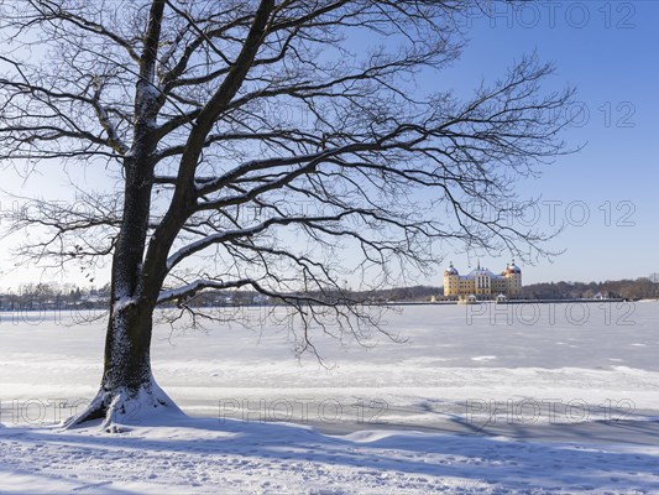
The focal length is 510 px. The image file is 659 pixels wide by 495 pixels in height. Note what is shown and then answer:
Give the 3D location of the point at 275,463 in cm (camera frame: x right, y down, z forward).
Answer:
(-54, 215, 512)

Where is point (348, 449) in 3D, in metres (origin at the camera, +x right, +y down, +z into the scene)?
(0.21, 2.28, 5.77)

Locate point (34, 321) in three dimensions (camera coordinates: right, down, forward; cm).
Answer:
(-3277, 817, 5753)

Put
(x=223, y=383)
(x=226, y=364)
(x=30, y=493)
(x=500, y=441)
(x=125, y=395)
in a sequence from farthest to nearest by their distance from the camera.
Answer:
(x=226, y=364), (x=223, y=383), (x=125, y=395), (x=500, y=441), (x=30, y=493)

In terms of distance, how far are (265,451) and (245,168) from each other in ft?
14.7

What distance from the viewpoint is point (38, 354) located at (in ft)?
71.6

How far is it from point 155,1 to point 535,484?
846 centimetres

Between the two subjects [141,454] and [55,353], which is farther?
[55,353]

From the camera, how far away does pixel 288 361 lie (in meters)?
17.6

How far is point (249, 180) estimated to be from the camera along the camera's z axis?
905 centimetres

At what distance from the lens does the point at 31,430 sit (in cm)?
703

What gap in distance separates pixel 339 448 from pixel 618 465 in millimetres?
2984

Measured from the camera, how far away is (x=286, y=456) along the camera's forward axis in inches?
213

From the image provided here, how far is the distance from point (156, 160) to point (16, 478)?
17.9 feet

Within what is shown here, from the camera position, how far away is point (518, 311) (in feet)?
200

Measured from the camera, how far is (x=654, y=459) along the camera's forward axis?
18.8 feet

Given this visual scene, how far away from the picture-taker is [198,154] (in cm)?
783

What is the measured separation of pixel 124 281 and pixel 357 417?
15.7ft

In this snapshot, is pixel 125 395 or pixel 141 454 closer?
pixel 141 454

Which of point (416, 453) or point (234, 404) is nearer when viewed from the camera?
point (416, 453)

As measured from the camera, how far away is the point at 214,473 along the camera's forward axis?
476 centimetres

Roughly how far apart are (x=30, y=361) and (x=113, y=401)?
1430 centimetres

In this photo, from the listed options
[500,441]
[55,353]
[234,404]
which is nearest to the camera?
[500,441]
